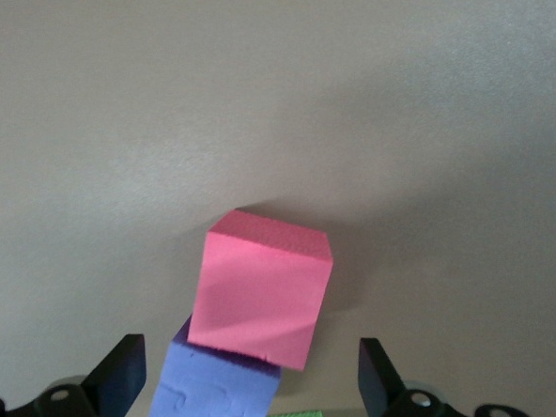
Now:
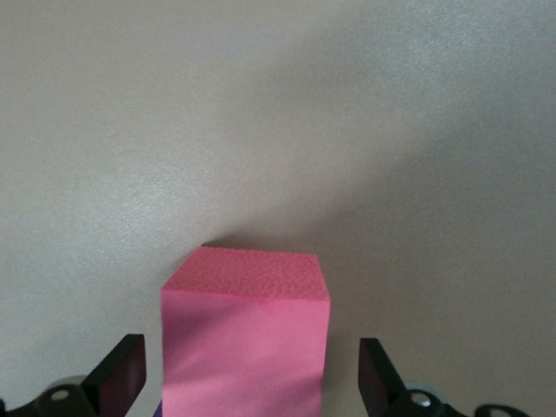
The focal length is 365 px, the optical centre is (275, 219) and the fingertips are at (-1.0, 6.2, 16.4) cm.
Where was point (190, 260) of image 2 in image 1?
[226, 218]
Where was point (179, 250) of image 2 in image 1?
[215, 210]
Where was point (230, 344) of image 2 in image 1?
[250, 282]
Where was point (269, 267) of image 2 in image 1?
[288, 233]
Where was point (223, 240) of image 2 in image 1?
[253, 208]
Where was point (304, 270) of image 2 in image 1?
[315, 241]
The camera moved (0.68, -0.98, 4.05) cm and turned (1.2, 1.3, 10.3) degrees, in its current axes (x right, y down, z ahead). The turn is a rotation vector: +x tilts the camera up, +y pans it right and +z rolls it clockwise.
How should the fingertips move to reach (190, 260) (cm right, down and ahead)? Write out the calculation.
Match in image 1: (226, 218)
Lens distortion: small
Corrected for the turn = (226, 218) rotated by (-1.2, -1.3, -10.3) degrees = (219, 235)
Parallax in x = 219 - 190 = 29 px
Pixels from centre = 219 - 275 = -56 px
Depth = (focal length × move right - pixels from centre × move ahead) / parallax = (365 × 0.68 - (-56) × 4.05) / 29 = (248.2 - (-226.8)) / 29 = 475 / 29 = 16.4 cm
Right of the camera = (x - centre x) × depth / focal length = (190 - 275) × 16.4 / 365 = -3.8 cm
Down from the camera = (y - centre y) × depth / focal length = (260 - 219) × 16.4 / 365 = 1.8 cm
Offset = (right, down, depth) - fingertips = (-3.8, 1.8, 16.4) - (-1.0, 6.2, 16.4) = (-2.8, -4.4, 0.0) cm
Would closing now pinch that exact spot? no
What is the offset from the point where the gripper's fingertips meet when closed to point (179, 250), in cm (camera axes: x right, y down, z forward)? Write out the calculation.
Match in image 1: (215, 210)
Lens distortion: small
Corrected for the turn = (215, 210) rotated by (-1.2, -1.3, -10.3) degrees = (207, 229)
Parallax in x = 207 - 179 = 28 px
Pixels from centre = 207 - 275 = -68 px
Depth = (focal length × move right - pixels from centre × move ahead) / parallax = (365 × 0.68 - (-68) × 4.05) / 28 = (248.2 - (-275.4)) / 28 = 523.6 / 28 = 18.7 cm
Right of the camera = (x - centre x) × depth / focal length = (179 - 275) × 18.7 / 365 = -4.9 cm
Down from the camera = (y - centre y) × depth / focal length = (250 - 219) × 18.7 / 365 = 1.6 cm
Offset = (right, down, depth) - fingertips = (-4.9, 1.6, 18.7) - (-1.0, 6.2, 16.4) = (-3.9, -4.6, 2.3) cm
Would closing now pinch that exact spot? no
